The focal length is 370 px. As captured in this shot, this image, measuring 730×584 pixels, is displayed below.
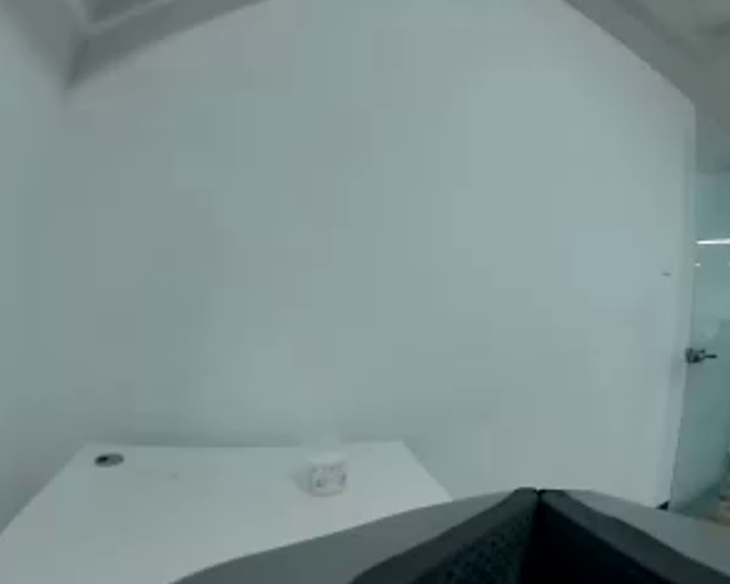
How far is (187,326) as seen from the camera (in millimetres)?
1016

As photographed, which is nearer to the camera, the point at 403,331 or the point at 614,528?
the point at 614,528

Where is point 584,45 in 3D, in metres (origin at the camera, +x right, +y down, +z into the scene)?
(0.857, -1.132, 1.296)

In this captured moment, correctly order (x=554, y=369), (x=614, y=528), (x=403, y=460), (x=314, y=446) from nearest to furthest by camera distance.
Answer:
(x=614, y=528), (x=403, y=460), (x=314, y=446), (x=554, y=369)

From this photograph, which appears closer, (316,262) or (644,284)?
(316,262)

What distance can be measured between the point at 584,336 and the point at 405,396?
755 millimetres

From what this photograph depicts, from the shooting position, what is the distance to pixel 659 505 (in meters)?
1.385

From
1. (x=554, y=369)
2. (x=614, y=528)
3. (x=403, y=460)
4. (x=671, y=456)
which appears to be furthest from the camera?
(x=671, y=456)

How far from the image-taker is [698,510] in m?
1.382

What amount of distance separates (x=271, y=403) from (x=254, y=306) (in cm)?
25.7

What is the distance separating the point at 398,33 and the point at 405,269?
768 millimetres

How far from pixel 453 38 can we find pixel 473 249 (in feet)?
2.463

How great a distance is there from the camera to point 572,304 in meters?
1.268

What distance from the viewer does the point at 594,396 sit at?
1293mm

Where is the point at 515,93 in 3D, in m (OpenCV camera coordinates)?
(0.492, -0.746, 1.218)

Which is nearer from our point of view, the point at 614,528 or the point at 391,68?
the point at 614,528

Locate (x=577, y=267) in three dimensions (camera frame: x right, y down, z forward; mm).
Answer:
(793, -105, 1273)

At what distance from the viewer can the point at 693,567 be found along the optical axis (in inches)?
1.58

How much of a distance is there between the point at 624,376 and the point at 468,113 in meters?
1.276

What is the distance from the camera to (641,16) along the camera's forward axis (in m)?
1.609

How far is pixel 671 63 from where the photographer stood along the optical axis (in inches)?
63.19

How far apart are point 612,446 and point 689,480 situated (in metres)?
0.829

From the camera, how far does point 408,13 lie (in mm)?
1130
